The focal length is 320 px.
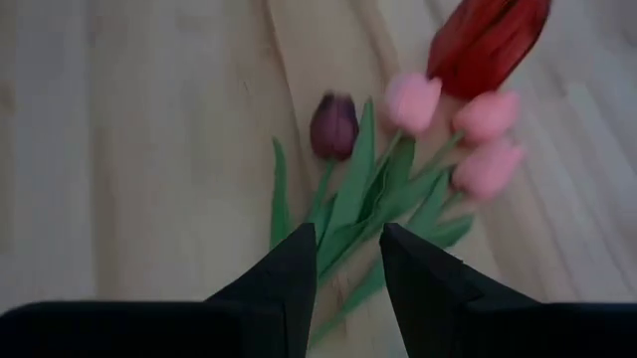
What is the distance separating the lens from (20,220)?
0.627ft

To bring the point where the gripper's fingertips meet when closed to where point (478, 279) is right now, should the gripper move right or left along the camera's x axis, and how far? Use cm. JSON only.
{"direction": "right", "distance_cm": 2.2}

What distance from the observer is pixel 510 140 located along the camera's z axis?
24.6 cm

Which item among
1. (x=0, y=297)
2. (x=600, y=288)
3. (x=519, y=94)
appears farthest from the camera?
(x=519, y=94)

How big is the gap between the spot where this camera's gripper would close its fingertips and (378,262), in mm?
108

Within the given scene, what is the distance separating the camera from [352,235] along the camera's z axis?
211 mm

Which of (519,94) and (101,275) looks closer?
(101,275)

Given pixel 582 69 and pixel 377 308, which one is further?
pixel 582 69

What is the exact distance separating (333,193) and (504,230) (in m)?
0.122

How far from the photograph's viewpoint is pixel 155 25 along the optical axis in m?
0.241

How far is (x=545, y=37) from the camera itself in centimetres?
28.2

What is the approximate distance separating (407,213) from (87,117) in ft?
0.737

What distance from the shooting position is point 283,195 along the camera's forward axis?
0.214 meters

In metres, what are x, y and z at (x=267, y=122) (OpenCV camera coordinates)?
(-0.038, -0.040, 0.228)

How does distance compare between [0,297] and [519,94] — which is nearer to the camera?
[0,297]

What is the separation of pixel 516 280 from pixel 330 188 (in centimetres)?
13.8

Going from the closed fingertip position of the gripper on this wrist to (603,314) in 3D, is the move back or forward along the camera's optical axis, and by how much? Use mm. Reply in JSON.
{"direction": "back", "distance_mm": 75}

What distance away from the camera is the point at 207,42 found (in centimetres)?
24.1

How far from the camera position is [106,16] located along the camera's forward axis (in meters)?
0.238

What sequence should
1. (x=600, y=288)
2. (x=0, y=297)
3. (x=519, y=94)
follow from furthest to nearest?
(x=519, y=94)
(x=600, y=288)
(x=0, y=297)

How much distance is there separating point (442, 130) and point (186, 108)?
0.608 ft

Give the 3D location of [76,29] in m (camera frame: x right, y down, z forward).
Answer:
(-0.178, -0.109, 0.232)

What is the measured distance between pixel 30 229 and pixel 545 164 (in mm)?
350

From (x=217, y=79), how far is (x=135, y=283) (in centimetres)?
14.5

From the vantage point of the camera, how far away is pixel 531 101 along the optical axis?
10.22 inches

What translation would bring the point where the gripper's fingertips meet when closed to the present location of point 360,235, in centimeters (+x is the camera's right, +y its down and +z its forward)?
(1.5, 1.7, 10.2)

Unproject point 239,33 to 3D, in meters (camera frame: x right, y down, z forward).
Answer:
(-0.063, -0.112, 0.247)
